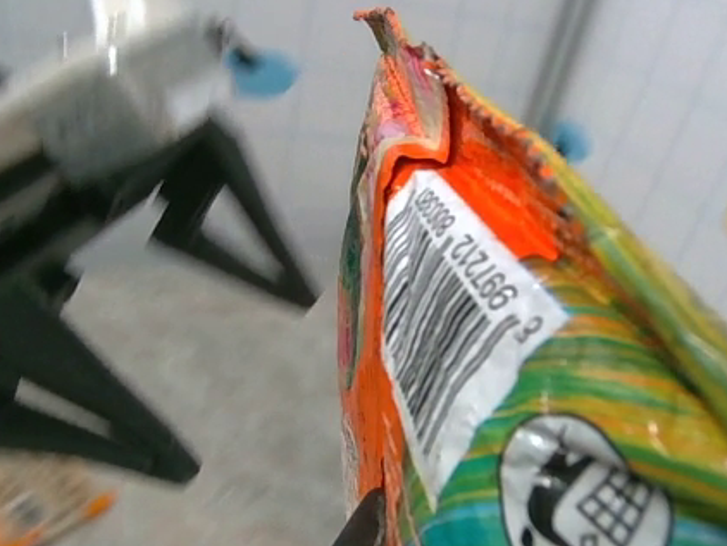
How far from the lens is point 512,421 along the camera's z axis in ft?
0.20

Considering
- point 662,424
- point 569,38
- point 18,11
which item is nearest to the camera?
point 662,424

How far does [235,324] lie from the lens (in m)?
0.67

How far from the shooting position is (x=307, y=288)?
0.29m

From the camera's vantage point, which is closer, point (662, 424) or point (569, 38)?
point (662, 424)

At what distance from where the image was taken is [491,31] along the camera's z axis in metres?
0.79

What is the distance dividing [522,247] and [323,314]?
25.47 inches

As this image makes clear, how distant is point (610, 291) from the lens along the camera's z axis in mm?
62

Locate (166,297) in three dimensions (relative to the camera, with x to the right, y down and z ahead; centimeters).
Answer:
(-19.2, 2.4, 68.5)

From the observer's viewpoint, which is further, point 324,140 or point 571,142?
point 571,142

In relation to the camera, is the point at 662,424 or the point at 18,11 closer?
the point at 662,424

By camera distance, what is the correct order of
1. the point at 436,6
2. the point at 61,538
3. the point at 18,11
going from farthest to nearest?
the point at 436,6, the point at 18,11, the point at 61,538

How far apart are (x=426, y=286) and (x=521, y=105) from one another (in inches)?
33.09

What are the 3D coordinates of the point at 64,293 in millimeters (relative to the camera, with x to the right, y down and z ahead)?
(-106, 7, 252)

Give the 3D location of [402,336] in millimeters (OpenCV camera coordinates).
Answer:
(5, 8, 80)

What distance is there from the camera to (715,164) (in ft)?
2.14

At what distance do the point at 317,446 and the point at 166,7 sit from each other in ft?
1.41

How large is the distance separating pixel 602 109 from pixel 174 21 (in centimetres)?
70.5

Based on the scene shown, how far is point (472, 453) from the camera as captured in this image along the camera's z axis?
6.5 cm

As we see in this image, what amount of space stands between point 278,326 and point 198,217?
0.40 metres

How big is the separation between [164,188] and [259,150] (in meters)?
0.49

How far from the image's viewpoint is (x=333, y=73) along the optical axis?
74.2cm

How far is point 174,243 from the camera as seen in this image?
0.30m
